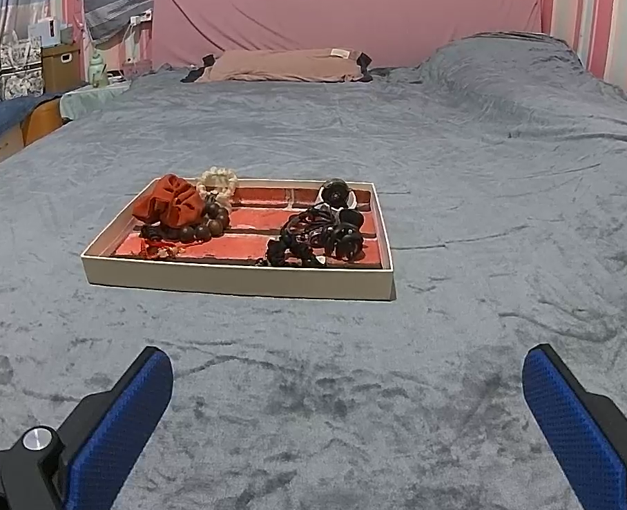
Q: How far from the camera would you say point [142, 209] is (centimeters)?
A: 50.1 cm
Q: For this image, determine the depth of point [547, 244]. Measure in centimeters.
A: 49.6 cm
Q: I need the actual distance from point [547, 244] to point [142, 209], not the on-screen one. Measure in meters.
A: 0.518 m
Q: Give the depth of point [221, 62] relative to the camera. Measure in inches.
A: 69.5 in
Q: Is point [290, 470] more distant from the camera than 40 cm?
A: Nope
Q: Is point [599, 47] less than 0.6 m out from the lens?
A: Nope
